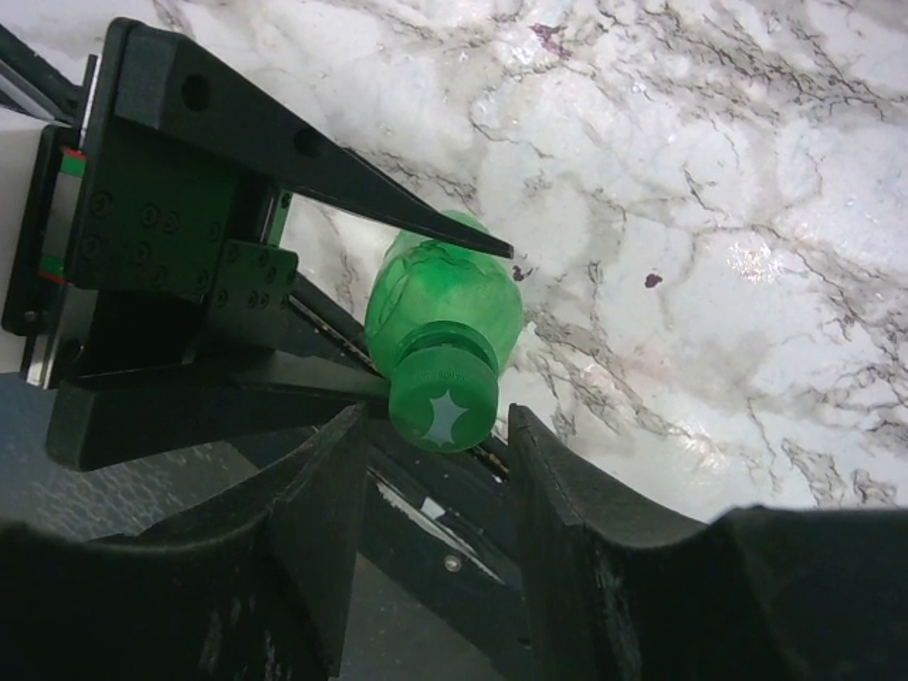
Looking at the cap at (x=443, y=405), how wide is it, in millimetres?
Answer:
It measures about 28 millimetres.
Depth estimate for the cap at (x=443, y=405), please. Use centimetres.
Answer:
It's roughly 14.7 centimetres from the lens.
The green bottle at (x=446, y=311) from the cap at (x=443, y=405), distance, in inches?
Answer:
About 1.6 inches.
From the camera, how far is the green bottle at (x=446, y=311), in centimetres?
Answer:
Its depth is about 17.8 centimetres.
